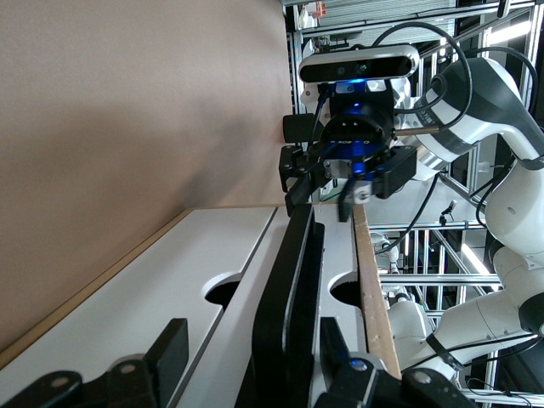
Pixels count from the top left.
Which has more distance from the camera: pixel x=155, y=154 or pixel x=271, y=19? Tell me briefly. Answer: Out of pixel x=271, y=19 and pixel x=155, y=154, the one further from the camera is pixel x=271, y=19.
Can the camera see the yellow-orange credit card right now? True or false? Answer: false
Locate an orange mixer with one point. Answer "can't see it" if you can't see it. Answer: can't see it
